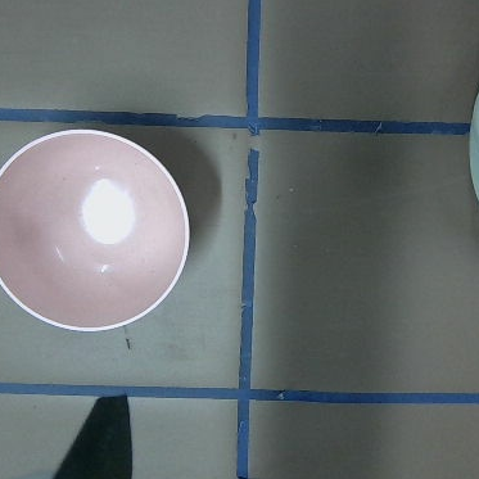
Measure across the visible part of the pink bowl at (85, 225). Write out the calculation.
Real span ≈ 15.3 cm
Opposite edges: (85, 130), (85, 330)
Span in the image = 330 - 130 = 200 px
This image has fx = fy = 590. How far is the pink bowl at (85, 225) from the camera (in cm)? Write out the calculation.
Distance = focal length × real span / span in the image = 590 × 15.3 / 200 = 45.1 cm
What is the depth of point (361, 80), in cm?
48.0
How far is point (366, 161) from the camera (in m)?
0.491
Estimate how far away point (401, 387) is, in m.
0.521
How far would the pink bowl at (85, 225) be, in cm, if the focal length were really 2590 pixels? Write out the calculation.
Distance = focal length × real span / span in the image = 2590 × 15.3 / 200 = 198.1 cm
